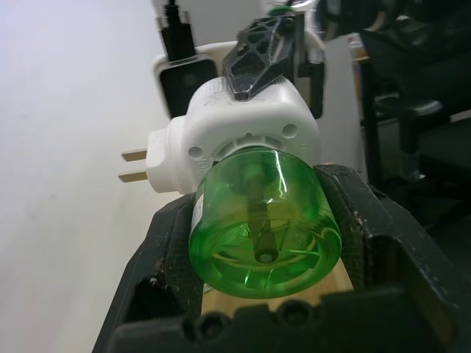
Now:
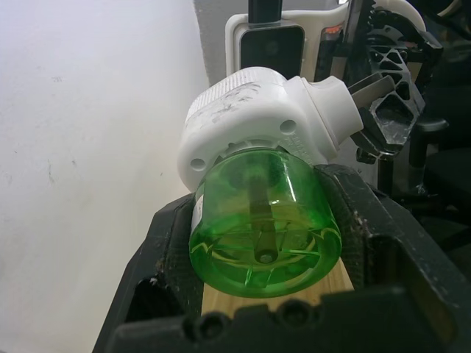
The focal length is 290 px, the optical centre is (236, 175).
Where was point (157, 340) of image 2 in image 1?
on the gripper
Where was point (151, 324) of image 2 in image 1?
on the gripper
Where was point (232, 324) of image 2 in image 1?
on the gripper
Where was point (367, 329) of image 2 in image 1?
on the gripper
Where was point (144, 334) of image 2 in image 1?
on the gripper
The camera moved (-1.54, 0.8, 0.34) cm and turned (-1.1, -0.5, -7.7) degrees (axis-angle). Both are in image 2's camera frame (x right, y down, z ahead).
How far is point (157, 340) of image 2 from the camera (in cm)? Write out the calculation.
Same point in image 1: it moves with the camera, so can't triangulate
Depth by eye ≈ 5.8 cm
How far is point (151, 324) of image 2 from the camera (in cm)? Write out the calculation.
Same point in image 1: it moves with the camera, so can't triangulate
Depth by eye ≈ 6.1 cm
